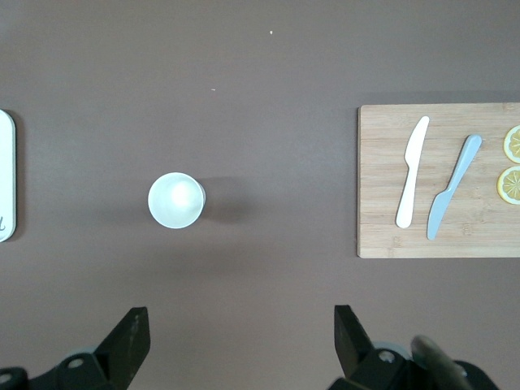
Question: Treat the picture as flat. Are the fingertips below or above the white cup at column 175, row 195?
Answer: In the picture, the fingertips are below the white cup at column 175, row 195.

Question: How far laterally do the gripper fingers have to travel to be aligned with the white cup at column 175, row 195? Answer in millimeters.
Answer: 123 mm left or so.

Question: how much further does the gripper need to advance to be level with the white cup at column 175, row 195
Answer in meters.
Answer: Close to 0.345 m.

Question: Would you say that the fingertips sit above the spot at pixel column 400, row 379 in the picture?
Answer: Yes.

